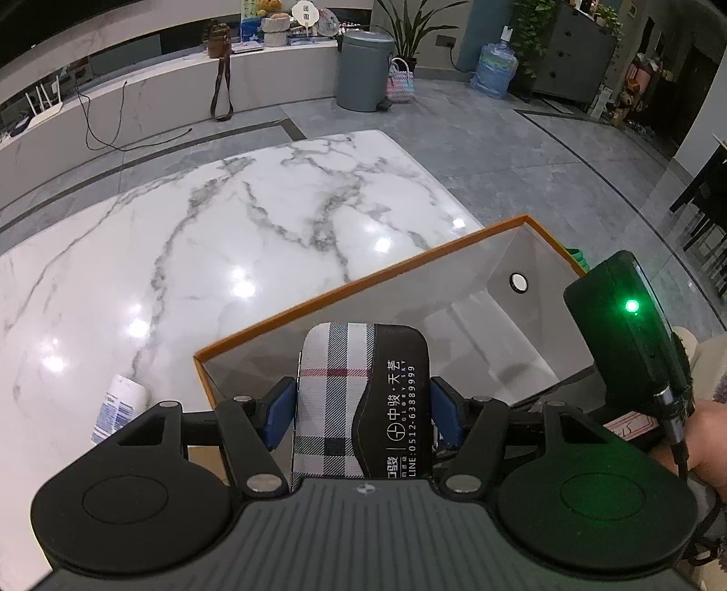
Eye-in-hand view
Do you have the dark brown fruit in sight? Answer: no
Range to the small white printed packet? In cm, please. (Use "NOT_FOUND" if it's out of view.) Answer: ~22.3 cm
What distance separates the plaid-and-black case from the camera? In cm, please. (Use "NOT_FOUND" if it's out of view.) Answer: ~13.1 cm
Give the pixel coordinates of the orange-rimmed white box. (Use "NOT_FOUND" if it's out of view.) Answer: (x=364, y=282)
